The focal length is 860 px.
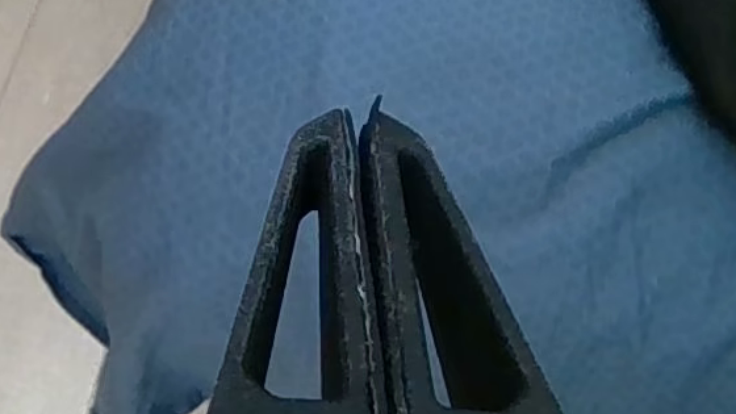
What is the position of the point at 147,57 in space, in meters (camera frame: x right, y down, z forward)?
(-0.104, -0.070, 0.391)

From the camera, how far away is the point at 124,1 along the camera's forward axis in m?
1.302

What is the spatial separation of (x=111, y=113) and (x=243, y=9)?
0.297 ft

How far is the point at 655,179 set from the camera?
0.359 m

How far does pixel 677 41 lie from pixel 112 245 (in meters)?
0.282

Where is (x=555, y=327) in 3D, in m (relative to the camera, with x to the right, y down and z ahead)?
(0.075, 0.049, 0.362)

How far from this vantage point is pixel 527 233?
0.352 m

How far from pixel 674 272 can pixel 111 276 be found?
10.64 inches

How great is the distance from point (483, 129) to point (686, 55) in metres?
0.092

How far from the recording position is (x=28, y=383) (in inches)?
41.63

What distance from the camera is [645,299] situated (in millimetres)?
360

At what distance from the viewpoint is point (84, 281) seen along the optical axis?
1.575ft

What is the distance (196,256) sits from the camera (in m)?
0.381

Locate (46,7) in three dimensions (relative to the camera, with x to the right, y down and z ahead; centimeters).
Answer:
(-50.6, -31.3, 128.5)

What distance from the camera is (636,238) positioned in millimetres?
355

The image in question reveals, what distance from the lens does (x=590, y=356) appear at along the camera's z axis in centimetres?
37.5

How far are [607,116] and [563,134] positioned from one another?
21mm

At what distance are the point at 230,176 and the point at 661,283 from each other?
18.2 centimetres
